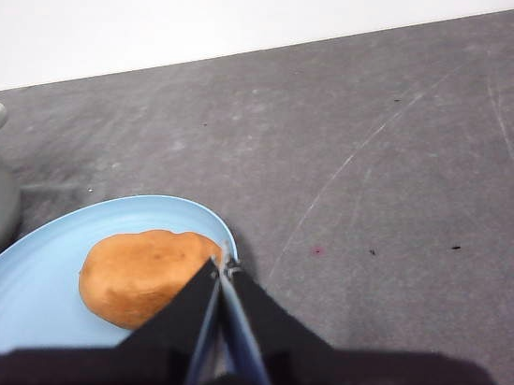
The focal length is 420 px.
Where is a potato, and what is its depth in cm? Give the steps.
Position in the image: (144, 277)
Opposite edges: (88, 309), (183, 232)
Size in the image = sqrt((183 - 88)**2 + (309 - 232)**2) = 122 px
Real size ~ 7.3 cm
Depth = focal length * real size / size in the image = 420 * 7.3 / 122 = 25.1 cm
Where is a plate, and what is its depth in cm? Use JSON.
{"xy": [18, 290], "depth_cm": 32.2}
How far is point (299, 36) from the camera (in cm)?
71.6
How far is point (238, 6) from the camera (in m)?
0.71
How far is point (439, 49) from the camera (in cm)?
56.6
